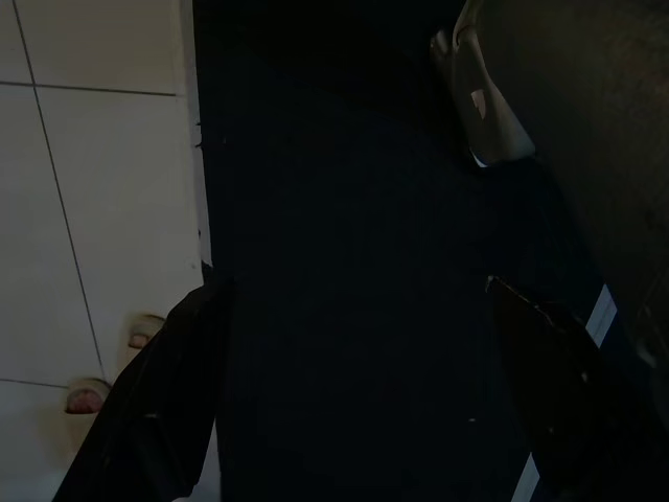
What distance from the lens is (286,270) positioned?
0.628m

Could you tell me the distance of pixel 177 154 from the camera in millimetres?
589

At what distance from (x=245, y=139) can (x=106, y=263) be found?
0.322 metres

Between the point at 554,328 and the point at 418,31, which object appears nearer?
the point at 554,328

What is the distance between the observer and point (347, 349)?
0.665 meters

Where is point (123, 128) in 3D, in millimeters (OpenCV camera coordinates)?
(-295, -170, 589)

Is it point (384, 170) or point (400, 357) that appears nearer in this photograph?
point (384, 170)

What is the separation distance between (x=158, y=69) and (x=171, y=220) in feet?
0.677

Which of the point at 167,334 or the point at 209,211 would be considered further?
the point at 209,211

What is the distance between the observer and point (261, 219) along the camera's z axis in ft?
1.980

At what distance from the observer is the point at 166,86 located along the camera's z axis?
556 millimetres

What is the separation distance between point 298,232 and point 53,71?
0.397 m

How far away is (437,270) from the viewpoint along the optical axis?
598mm

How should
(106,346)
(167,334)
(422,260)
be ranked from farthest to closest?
(106,346)
(422,260)
(167,334)

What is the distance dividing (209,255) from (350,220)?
0.725ft

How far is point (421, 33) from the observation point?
1.621ft

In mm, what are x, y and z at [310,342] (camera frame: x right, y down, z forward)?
(-40, 145, 670)

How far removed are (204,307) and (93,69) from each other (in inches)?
24.26

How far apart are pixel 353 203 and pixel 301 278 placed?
0.139 m

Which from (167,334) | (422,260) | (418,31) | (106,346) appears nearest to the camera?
(167,334)

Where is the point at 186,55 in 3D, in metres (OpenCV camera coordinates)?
(-0.190, -0.247, 0.538)

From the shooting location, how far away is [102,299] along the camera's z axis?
0.710 meters

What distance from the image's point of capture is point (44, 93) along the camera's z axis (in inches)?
23.20
